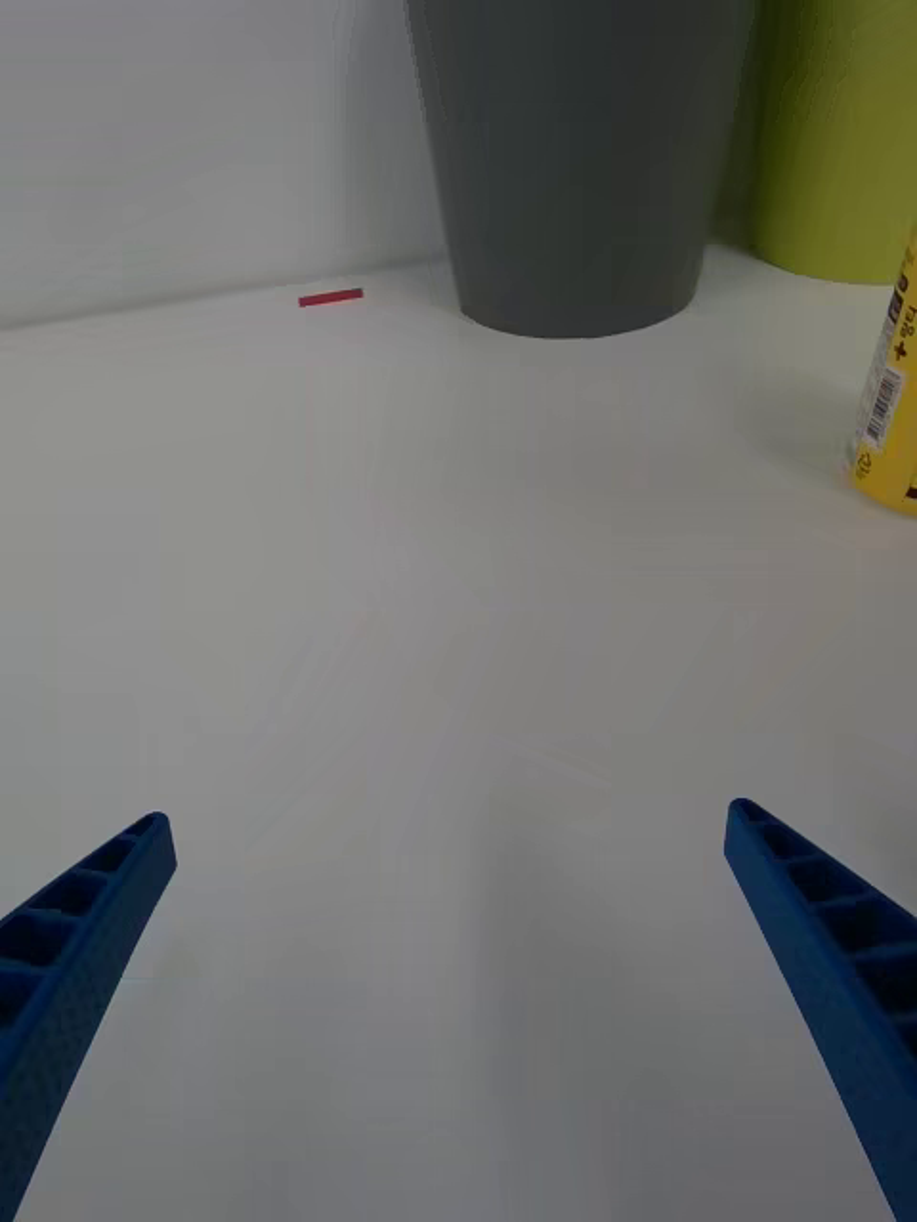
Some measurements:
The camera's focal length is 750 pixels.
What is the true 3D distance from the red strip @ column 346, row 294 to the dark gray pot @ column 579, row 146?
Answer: 210 mm
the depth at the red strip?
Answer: 528 mm
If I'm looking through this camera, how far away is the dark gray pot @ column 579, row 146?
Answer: 371 mm
